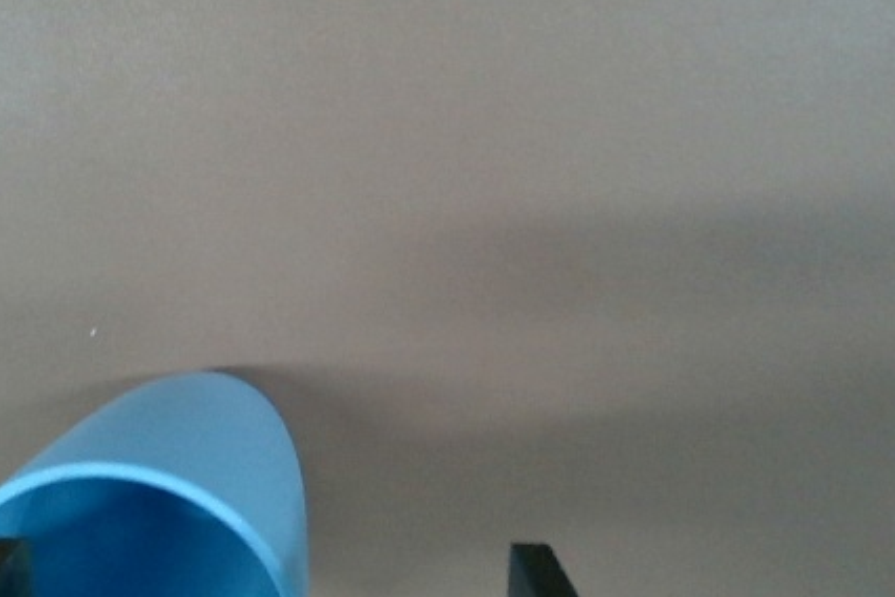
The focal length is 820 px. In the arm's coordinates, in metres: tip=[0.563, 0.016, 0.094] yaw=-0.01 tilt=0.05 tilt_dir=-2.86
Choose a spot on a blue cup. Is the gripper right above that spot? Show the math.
Blue cup: pixel (160, 513)
Going straight down, the gripper lands at: (280, 550)
Offset right in the image ≈ -0.050 m
Offset up in the image ≈ -0.033 m (measured in the arm's xy plane; from this camera angle, the point appears above the landing spot)
Image right, in the arm's axes = (cos(yaw), sin(yaw)) = (cos(-0.01), sin(-0.01)) = (1.000, -0.010)
Image up, in the arm's axes = (-sin(yaw), cos(yaw)) = (0.010, 1.000)
Move = offset right · image right + offset up · image up = -0.050 · (1.000, -0.010) + (-0.033) · (0.010, 1.000) = (-0.050, -0.033) m
Target = tip + move = (0.563, 0.016) + (-0.050, -0.033) = (0.513, -0.017) m
Distance to move = √((-0.050)² + (-0.033)²) = 0.060 m
Lined up (within 0.02 m)? 0.060 ≥ 0.02, so no
